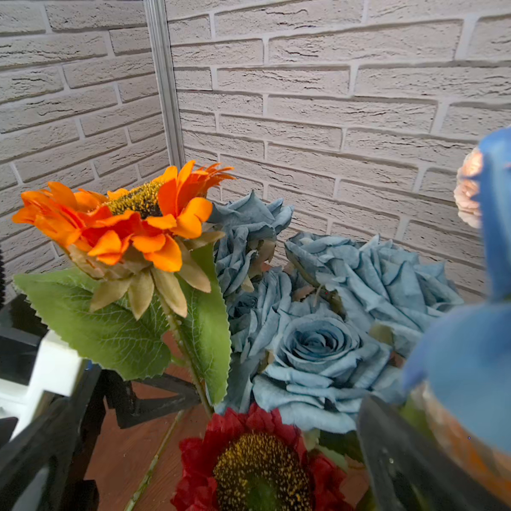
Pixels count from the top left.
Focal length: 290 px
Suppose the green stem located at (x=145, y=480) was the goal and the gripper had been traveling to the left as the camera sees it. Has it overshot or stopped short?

stopped short

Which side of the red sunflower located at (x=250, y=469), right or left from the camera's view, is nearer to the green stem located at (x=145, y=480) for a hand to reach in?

left

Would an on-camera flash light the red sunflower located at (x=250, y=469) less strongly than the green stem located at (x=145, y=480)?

no

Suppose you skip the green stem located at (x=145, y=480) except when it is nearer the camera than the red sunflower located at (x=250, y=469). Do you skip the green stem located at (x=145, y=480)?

yes

